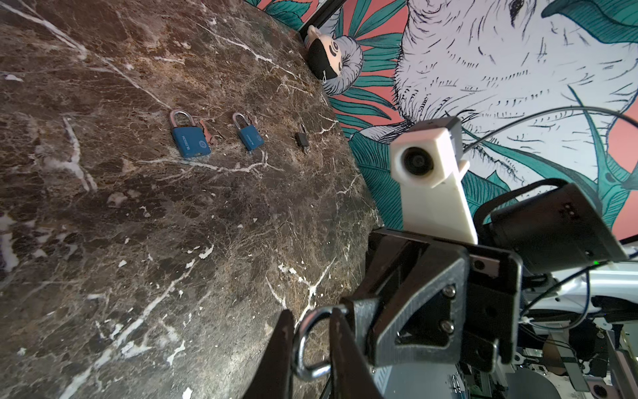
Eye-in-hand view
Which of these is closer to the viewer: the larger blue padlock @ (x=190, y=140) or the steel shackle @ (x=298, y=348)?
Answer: the steel shackle
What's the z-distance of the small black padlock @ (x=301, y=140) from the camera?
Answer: around 49.9 centimeters
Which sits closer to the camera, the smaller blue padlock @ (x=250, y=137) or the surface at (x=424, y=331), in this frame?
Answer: the surface at (x=424, y=331)
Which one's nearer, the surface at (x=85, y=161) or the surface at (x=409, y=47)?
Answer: the surface at (x=85, y=161)
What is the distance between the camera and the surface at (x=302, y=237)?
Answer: around 40.8 centimeters
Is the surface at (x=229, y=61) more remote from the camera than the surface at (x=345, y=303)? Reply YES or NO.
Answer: YES
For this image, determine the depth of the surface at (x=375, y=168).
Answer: around 77.1 centimeters
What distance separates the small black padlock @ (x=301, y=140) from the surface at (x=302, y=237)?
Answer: around 20.6 centimeters
